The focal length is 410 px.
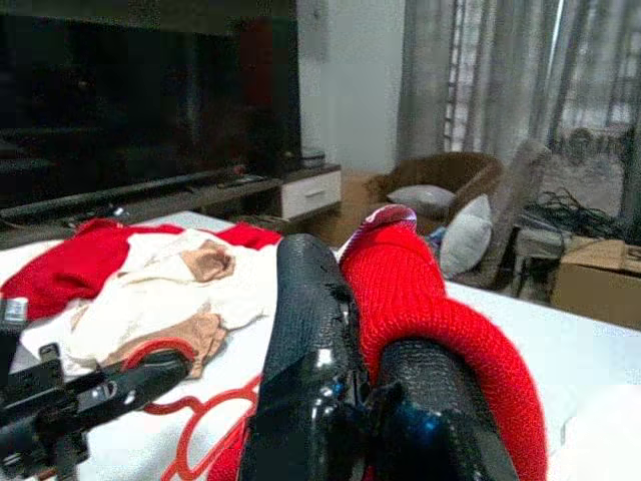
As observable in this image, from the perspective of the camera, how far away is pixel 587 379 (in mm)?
495

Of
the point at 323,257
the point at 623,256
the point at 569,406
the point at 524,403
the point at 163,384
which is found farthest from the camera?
the point at 623,256

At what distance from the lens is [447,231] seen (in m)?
1.401

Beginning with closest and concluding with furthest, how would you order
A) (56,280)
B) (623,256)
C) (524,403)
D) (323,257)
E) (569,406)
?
(524,403), (323,257), (569,406), (56,280), (623,256)

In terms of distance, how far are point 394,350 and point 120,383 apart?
9.79 inches

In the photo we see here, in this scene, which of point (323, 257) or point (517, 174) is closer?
point (323, 257)

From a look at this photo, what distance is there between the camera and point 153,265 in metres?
0.631

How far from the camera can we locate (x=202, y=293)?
2.050ft

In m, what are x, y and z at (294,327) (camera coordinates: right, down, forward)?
(-0.004, 0.014, 0.063)

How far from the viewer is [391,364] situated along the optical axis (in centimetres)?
6.1

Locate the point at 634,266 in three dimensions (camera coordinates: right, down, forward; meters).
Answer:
(0.895, 0.084, 1.150)

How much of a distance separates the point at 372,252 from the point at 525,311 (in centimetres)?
64.8

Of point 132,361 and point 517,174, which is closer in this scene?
point 132,361

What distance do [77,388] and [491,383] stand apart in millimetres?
282

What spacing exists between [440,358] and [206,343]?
21.08 inches

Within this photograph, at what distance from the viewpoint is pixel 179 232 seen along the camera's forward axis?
0.790 metres

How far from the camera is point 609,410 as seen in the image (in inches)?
17.23

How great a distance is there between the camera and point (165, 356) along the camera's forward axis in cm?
27.7

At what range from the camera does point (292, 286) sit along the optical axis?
0.072 meters

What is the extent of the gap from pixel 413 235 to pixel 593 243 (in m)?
1.421

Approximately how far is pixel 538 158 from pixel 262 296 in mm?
947

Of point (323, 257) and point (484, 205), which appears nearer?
point (323, 257)

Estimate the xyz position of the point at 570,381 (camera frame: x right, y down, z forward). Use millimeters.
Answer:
(307, 177, 495)
